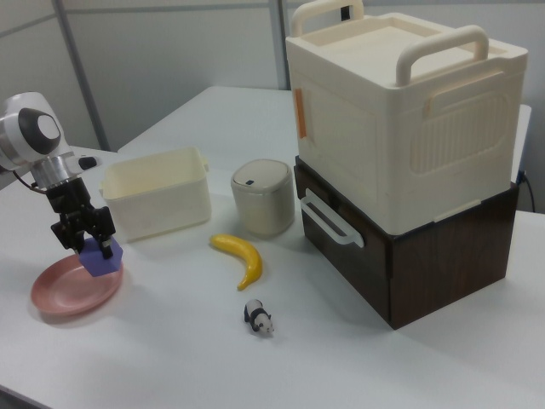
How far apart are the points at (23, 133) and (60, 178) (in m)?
0.135
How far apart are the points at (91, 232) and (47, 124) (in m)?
0.228
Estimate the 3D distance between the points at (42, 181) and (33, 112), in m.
0.148
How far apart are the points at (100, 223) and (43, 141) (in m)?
0.197
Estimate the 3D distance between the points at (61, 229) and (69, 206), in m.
0.089
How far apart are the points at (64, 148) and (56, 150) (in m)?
0.018
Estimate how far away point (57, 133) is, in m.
0.963
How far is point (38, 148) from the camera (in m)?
0.911
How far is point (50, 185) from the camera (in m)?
1.013
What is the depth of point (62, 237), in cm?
107.4
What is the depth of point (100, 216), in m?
1.021
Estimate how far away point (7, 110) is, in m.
0.926
